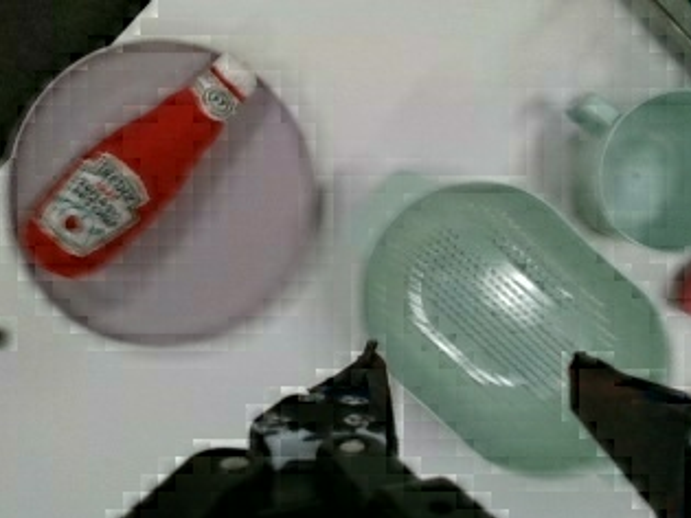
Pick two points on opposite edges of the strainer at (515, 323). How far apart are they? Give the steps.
Physical span ≈ 18.6 cm
Endpoints: (434, 412), (587, 245)
Span in the image = √((587 - 434)² + (412 - 245)²) = 226 px
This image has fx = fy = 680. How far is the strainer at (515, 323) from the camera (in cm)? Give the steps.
Depth = focal length · physical span / span in the image = 680 · 18.6 / 226 = 56.0 cm
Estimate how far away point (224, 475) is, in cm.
10.0
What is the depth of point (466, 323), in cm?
57.0
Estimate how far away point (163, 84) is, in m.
0.541
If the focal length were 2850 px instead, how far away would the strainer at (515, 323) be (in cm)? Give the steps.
Depth = focal length · physical span / span in the image = 2850 · 18.6 / 226 = 234.6 cm
